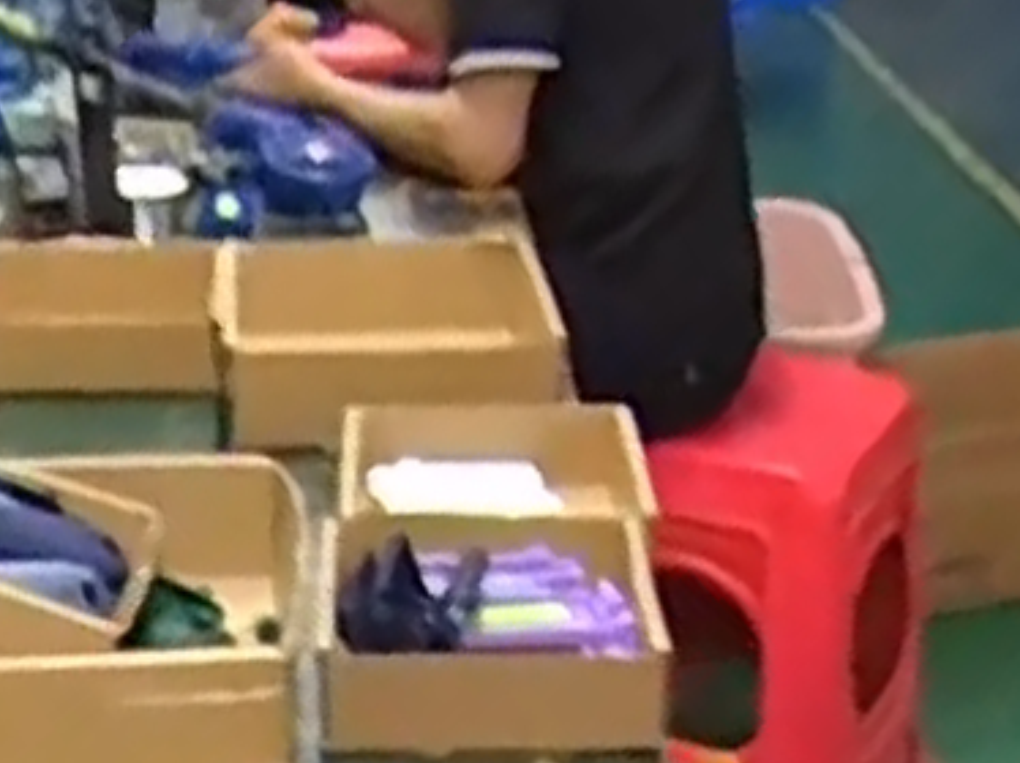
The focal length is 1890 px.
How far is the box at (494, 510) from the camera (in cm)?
97.1
